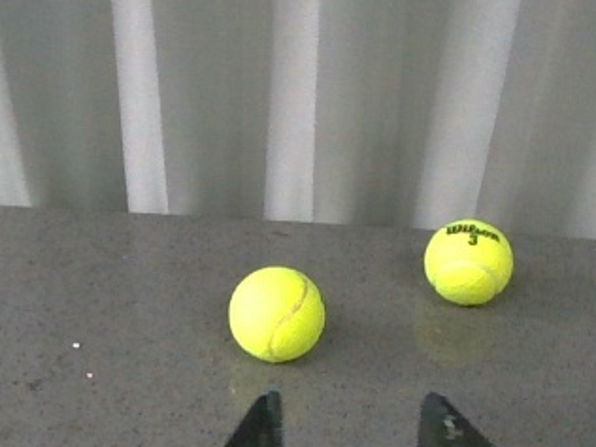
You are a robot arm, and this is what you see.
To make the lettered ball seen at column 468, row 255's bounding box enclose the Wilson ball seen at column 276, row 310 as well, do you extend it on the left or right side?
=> left
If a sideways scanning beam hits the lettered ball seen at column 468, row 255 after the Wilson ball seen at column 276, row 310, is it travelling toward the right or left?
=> right
